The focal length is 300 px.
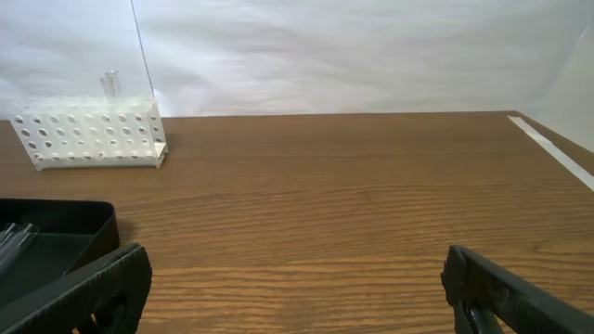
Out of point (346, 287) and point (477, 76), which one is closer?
point (346, 287)

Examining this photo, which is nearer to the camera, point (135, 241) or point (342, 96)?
point (135, 241)

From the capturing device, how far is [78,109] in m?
0.419

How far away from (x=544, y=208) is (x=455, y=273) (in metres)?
0.400

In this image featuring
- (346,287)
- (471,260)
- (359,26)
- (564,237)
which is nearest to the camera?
(471,260)

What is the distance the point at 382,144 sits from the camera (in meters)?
0.526

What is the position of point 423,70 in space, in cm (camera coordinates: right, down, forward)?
(25.3, -19.5, 59.7)

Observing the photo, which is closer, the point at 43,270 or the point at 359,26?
the point at 43,270

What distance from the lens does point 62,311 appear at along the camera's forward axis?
6.5 centimetres

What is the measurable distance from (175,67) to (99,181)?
0.833 feet

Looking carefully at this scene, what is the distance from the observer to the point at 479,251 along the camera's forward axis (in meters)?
0.324

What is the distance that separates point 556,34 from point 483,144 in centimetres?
27.0

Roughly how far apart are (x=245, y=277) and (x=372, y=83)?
0.463 m

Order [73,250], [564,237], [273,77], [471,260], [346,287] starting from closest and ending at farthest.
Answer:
[471,260] < [346,287] < [73,250] < [564,237] < [273,77]

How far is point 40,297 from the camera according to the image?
0.210ft

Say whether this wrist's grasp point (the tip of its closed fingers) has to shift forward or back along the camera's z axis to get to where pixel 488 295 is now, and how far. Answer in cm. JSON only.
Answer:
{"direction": "back", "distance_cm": 2.4}

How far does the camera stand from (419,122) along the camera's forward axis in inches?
23.87

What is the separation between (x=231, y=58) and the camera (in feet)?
1.851

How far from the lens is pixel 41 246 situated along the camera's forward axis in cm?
32.3

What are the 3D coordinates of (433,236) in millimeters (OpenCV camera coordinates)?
(157, 75, 343)

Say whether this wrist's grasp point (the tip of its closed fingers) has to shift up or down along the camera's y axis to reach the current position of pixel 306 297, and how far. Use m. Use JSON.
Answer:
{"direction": "down", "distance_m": 0.086}

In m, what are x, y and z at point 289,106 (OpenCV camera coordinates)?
(-0.013, -0.130, 0.623)

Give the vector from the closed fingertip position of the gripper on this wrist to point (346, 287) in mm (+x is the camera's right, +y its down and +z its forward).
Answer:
(48, 81, 188)

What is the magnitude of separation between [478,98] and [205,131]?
1.855 feet

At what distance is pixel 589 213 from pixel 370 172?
0.272m

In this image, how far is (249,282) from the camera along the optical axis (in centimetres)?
29.0

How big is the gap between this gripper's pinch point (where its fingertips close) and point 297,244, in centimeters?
23.8
